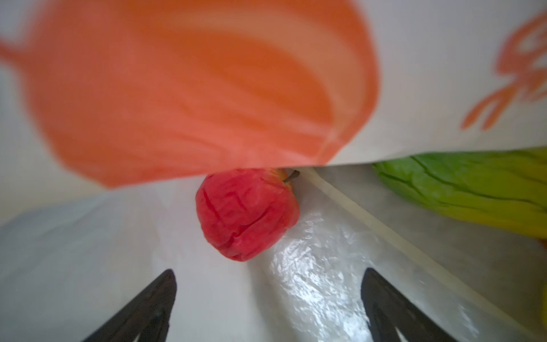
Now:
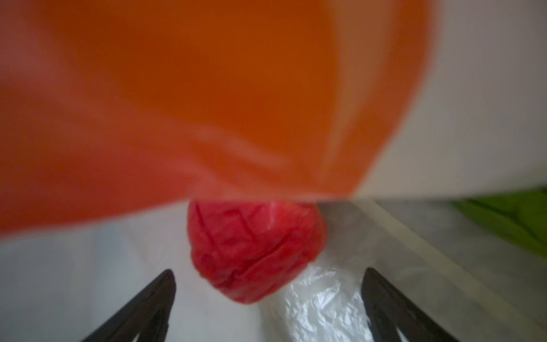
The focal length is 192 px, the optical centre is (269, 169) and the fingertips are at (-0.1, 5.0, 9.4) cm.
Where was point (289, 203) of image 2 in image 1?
[269, 186]
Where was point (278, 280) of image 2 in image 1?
[264, 241]
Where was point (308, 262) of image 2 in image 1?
[285, 227]
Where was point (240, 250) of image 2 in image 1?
[237, 219]
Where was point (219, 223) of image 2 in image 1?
[222, 202]
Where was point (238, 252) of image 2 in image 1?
[235, 221]
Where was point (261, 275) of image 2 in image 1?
[252, 237]
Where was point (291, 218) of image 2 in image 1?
[271, 195]
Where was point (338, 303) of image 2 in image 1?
[309, 265]
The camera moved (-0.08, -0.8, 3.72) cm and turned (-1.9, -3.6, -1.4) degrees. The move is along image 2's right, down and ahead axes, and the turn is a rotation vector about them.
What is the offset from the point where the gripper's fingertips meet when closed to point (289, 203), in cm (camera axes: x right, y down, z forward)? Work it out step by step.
In image 1: (269, 186)
Lens distortion: small
Without the rotation = (269, 186) rotated by (1.9, 3.6, 1.4) degrees = (281, 180)
Disparity in y = 180 - 203 = -23 px
Pixels from centre = 180 - 169 = 11 px
Depth = (focal length * move down - pixels from centre * move ahead) / disparity = (192 * (-0.8) - 11 * 3.72) / (-23) = (-153.6 - 40.92) / (-23) = -194.52 / (-23) = 8.5 cm
Right of the camera = (x - centre x) * depth / focal length = (289 - 269) * 8.5 / 192 = 0.9 cm
Down from the camera = (y - centre y) * depth / focal length = (203 - 169) * 8.5 / 192 = 1.5 cm
Offset = (right, down, depth) - fingertips = (0.9, 1.5, 8.5) - (-0.1, 5.0, 9.4) = (1.0, -3.5, -0.9) cm
If I closed now, would that point be between the fingertips? no
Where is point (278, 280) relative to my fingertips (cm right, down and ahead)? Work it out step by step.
In image 1: (264, 241)
Lens distortion: small
Without the rotation = (264, 241) rotated by (1.9, 3.6, 1.4) degrees = (274, 234)
Disparity in y = 234 - 280 = -46 px
Pixels from centre = 234 - 169 = 65 px
Depth = (focal length * move down - pixels from centre * move ahead) / disparity = (192 * (-0.8) - 65 * 3.72) / (-46) = (-153.6 - 241.8) / (-46) = -395.4 / (-46) = 8.6 cm
Right of the camera: about 0.4 cm
Down from the camera: about 4.7 cm
Offset = (right, down, depth) - fingertips = (0.4, 4.7, 8.6) - (-0.1, 5.0, 9.4) = (0.5, -0.3, -0.8) cm
If I closed now, would that point be between the fingertips? yes
